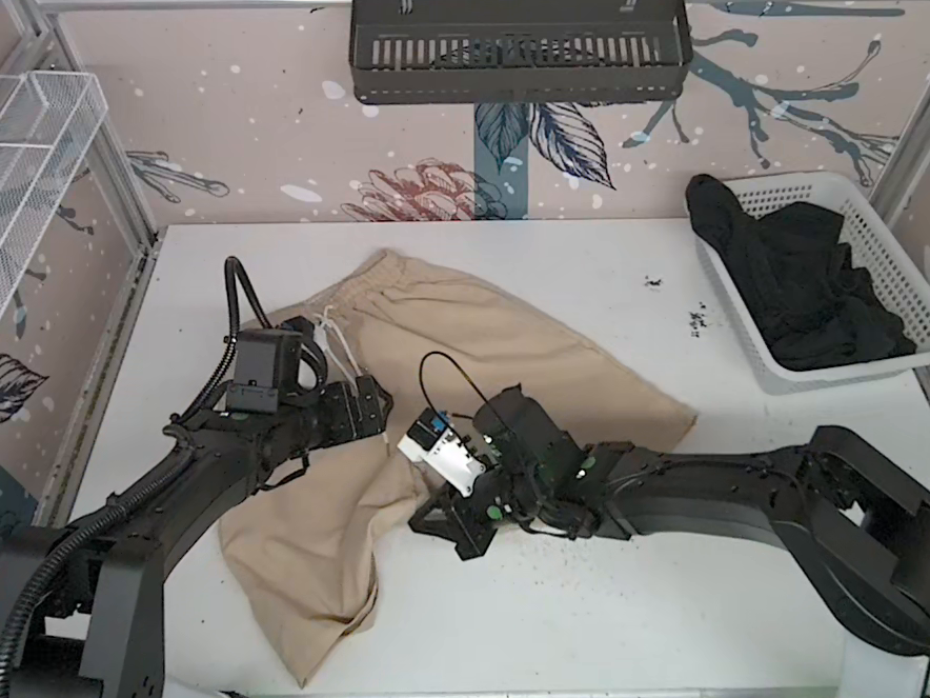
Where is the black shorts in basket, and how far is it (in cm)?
(793, 266), 110.0 cm
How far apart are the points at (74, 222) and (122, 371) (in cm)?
22.4
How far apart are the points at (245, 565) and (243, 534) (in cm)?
3.6
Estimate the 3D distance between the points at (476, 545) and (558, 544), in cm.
17.5
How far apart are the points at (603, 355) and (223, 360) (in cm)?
54.6
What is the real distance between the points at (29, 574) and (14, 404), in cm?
60.3
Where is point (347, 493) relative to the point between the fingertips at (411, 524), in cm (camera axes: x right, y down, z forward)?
-8.3, -1.6, 7.2
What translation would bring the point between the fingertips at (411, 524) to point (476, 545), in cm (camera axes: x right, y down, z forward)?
7.0, -0.5, -8.6
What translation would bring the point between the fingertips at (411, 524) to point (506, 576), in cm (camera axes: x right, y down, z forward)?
10.6, 6.8, 3.1
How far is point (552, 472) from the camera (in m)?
0.711
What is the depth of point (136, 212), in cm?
121.1
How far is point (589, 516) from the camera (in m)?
0.668
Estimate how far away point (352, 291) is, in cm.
111.5
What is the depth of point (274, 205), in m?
1.233
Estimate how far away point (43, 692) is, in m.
0.435
